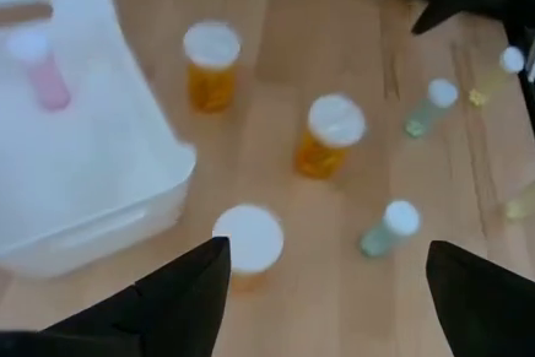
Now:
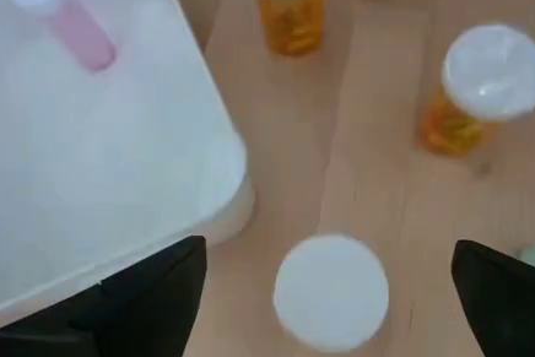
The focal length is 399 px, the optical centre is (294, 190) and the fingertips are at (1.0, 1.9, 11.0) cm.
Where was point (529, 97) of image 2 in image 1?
[355, 134]
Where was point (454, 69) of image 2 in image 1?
[314, 116]
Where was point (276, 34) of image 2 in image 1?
[197, 96]
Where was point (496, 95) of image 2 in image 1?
[337, 132]
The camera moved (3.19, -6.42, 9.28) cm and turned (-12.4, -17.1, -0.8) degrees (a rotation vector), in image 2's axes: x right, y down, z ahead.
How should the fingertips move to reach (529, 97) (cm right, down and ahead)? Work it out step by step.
Same point in image 1: (355, 134)
Lens distortion: small
Corrected for the turn = (355, 134) rotated by (12.4, 17.1, 0.8) degrees = (497, 32)
Disparity in y = 32 - 97 = -65 px
Pixels from centre = 32 - 190 = -158 px
Depth = (focal length · move down - pixels from centre · move ahead) / disparity = (399 · (-6.42) - (-158) · 9.28) / (-65) = (-2561.58 - (-1466.24)) / (-65) = -1095.34 / (-65) = 16.9 cm
Right of the camera = (x - centre x) · depth / focal length = (529 - 294) · 16.9 / 399 = 10.0 cm
Down from the camera = (y - centre y) · depth / focal length = (97 - 190) · 16.9 / 399 = -3.9 cm
From the fingertips = (right, down, depth) - fingertips = (10.0, -3.9, 16.9) - (1.0, 1.9, 11.0) = (9.0, -5.8, 5.9) cm
Would the fingertips close on that exact spot? no
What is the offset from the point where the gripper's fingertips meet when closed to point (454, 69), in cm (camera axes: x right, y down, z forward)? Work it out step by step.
Same point in image 1: (314, 116)
Lens distortion: small
Corrected for the turn = (314, 116) rotated by (12.4, 17.1, 0.8) degrees = (447, 14)
Disparity in y = 14 - 69 = -55 px
Pixels from centre = 14 - 190 = -176 px
Depth = (focal length · move down - pixels from centre · move ahead) / disparity = (399 · (-6.42) - (-176) · 9.28) / (-55) = (-2561.58 - (-1633.28)) / (-55) = -928.3 / (-55) = 16.9 cm
Right of the camera = (x - centre x) · depth / focal length = (454 - 294) · 16.9 / 399 = 6.8 cm
Down from the camera = (y - centre y) · depth / focal length = (69 - 190) · 16.9 / 399 = -5.1 cm
From the fingertips = (right, down, depth) - fingertips = (6.8, -5.1, 16.9) - (1.0, 1.9, 11.0) = (5.8, -7.0, 5.9) cm
Would the fingertips close on that exact spot? no
